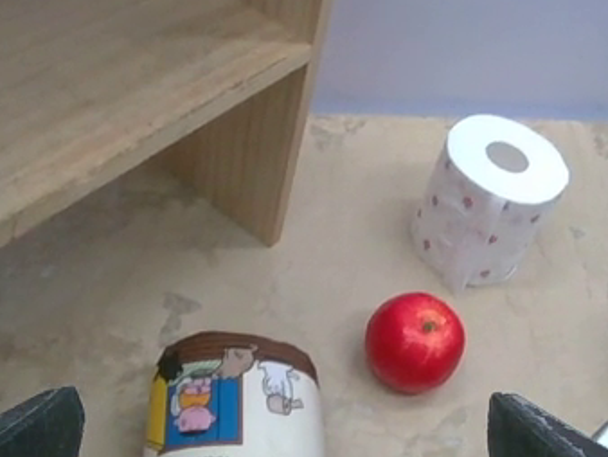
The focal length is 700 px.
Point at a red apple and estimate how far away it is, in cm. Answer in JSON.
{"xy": [414, 335], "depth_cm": 52.4}
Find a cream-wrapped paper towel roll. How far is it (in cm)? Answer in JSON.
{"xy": [499, 177], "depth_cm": 58.0}
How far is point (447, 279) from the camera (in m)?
0.65
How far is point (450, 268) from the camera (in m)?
0.64
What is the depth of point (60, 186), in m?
0.35
